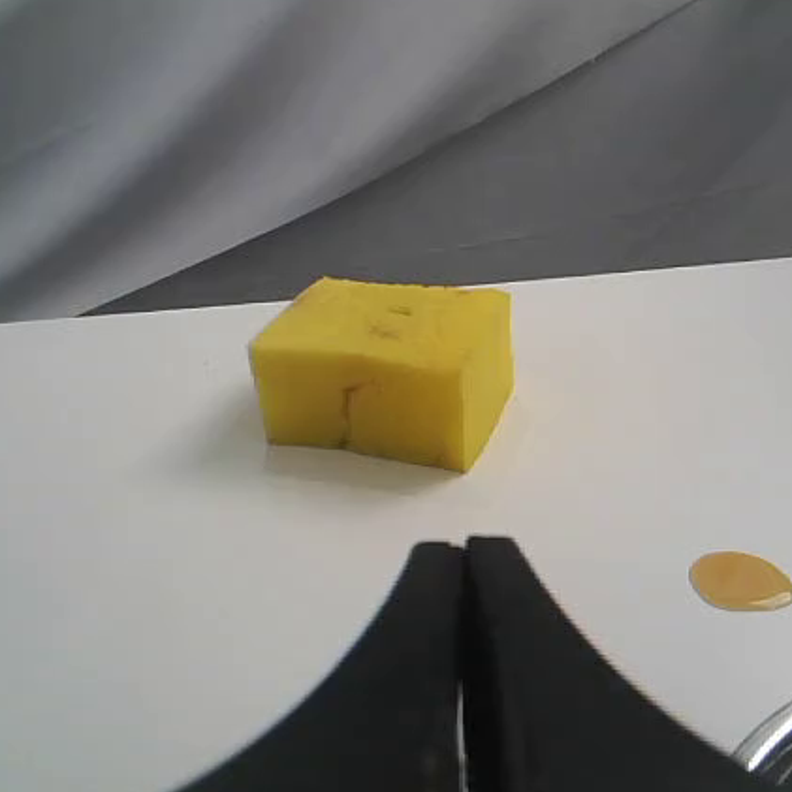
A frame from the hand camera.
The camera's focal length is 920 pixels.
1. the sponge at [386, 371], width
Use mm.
The sponge at [386, 371]: about 146 millimetres.
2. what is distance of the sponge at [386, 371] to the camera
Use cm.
It's about 46.8 centimetres away.
